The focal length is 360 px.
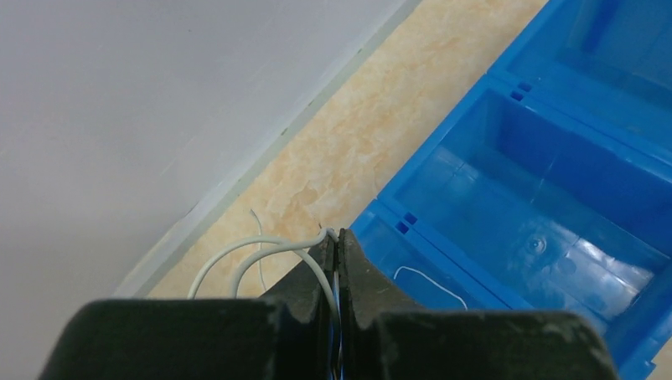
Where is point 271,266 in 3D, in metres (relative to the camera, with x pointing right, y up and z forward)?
(-0.081, -0.097, 0.458)

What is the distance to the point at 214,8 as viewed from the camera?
14.10 inches

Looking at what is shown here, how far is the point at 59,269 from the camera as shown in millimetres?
426

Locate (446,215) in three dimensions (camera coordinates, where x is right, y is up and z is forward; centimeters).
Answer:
(12.3, -2.9, 40.5)

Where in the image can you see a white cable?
[270, 240]

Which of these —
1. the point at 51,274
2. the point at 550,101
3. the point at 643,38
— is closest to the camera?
the point at 550,101

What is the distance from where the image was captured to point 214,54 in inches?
15.35

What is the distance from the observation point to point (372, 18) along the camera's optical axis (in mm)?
518

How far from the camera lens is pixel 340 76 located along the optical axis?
51.9 centimetres

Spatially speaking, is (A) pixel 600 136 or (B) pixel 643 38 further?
(B) pixel 643 38

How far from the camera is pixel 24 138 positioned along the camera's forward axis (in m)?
0.316

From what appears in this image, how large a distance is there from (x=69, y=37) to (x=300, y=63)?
0.258m

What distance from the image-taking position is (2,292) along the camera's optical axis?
1.296 feet

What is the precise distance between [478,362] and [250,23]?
42.9 cm

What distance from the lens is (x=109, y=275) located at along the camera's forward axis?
0.487 metres

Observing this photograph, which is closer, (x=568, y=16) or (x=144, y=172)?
(x=568, y=16)

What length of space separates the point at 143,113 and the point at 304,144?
0.661ft

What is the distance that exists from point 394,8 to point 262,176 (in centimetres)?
30.9
